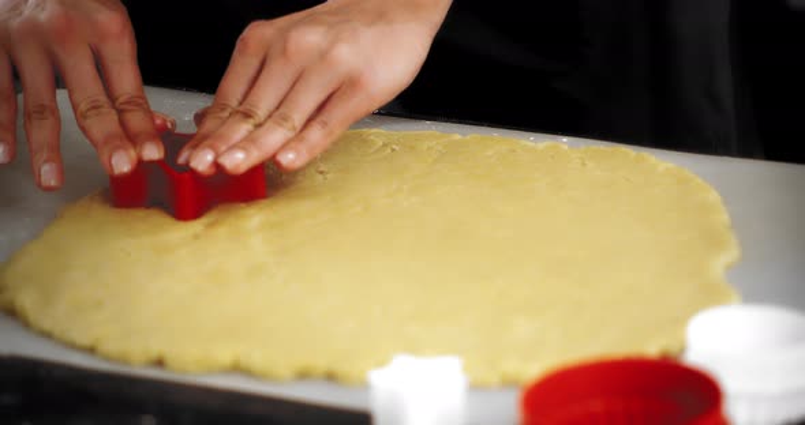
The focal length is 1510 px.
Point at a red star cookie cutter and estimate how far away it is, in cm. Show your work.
Location: (183, 184)
Opposite edges: (109, 184), (265, 185)
Size in pixels = √((265 - 109)² + (185 - 184)²) = 156 px
Physical size ≈ 8.0 cm
Depth = focal length × physical size / size in pixels = 1510 × 8.0 / 156 = 77.4 cm
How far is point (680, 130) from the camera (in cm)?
94.5
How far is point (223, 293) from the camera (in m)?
0.685
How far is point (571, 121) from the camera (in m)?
0.958
